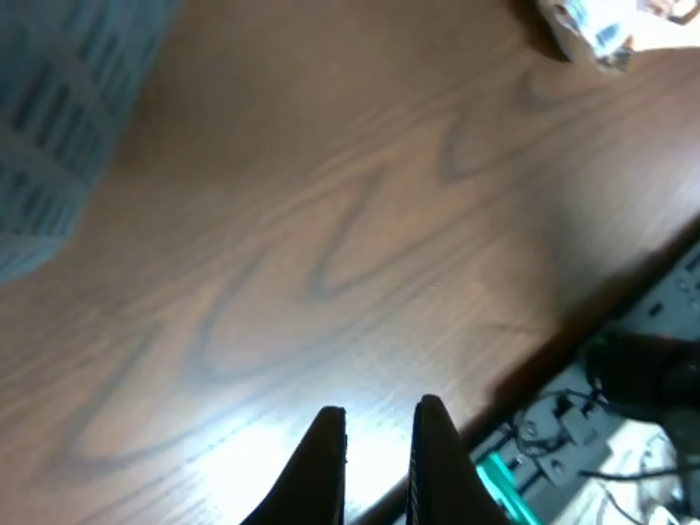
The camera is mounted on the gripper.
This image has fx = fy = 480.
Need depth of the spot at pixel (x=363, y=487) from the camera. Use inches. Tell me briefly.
It's 13.4 inches away.
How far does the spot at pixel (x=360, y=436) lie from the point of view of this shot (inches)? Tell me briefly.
That's 13.5 inches.
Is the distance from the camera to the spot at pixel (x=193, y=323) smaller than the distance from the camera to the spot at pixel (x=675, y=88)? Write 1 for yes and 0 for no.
1
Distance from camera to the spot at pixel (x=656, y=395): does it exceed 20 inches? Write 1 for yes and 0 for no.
0
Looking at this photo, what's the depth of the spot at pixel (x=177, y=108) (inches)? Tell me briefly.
Its depth is about 12.5 inches.
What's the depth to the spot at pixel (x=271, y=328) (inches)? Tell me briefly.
I'd estimate 13.0 inches.
